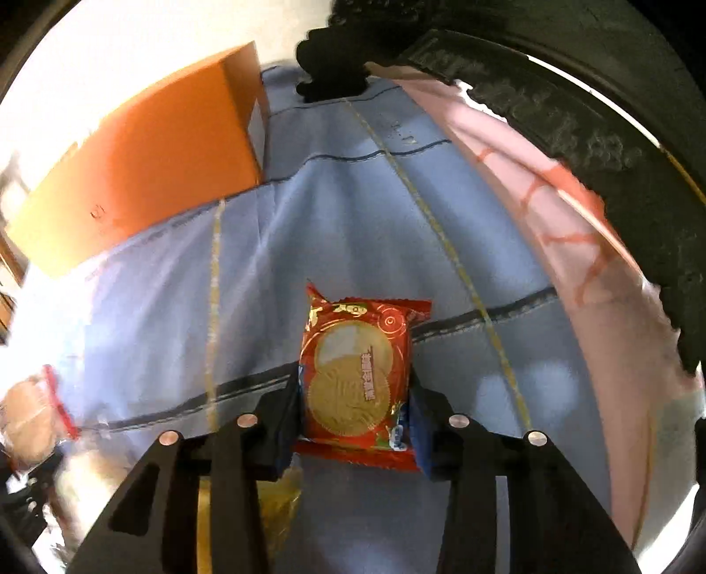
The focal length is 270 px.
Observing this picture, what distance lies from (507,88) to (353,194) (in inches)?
6.98

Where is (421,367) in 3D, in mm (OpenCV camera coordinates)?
(32, 32, 121)

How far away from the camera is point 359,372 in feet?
0.32

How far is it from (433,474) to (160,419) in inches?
5.39

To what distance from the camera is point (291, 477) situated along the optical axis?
0.322 ft

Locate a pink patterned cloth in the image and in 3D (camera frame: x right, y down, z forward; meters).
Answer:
[552,212], at (0.159, -0.068, 0.166)

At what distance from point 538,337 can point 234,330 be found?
164mm

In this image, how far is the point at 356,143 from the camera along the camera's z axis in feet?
0.73

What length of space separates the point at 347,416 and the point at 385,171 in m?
0.18

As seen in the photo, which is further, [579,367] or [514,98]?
[514,98]

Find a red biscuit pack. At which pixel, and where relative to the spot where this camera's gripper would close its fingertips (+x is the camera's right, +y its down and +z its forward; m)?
(355, 380), offset (0.000, -0.006, -0.032)

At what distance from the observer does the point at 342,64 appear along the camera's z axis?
25.7cm

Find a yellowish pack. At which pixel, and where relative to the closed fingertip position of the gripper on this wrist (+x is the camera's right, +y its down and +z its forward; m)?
(274, 499), offset (-0.036, 0.053, -0.037)

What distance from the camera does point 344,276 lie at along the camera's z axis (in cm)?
15.0

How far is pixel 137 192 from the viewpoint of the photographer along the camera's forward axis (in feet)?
0.51

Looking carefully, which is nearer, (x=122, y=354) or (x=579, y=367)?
(x=579, y=367)

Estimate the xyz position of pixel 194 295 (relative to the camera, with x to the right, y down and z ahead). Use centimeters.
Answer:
(-9.9, -0.2, 15.0)

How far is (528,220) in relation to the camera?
0.546ft

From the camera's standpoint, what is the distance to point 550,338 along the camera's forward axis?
11.9 cm

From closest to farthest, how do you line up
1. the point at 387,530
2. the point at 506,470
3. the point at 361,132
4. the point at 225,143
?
the point at 506,470 < the point at 387,530 < the point at 225,143 < the point at 361,132
